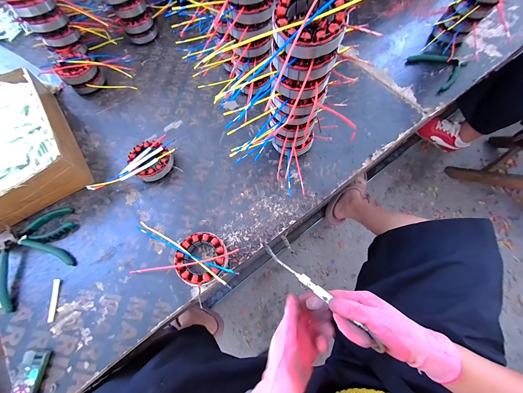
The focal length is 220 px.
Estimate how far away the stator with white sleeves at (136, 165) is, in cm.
46.7
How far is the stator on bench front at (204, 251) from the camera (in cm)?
38.8
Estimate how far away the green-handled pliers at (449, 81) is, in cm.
56.2
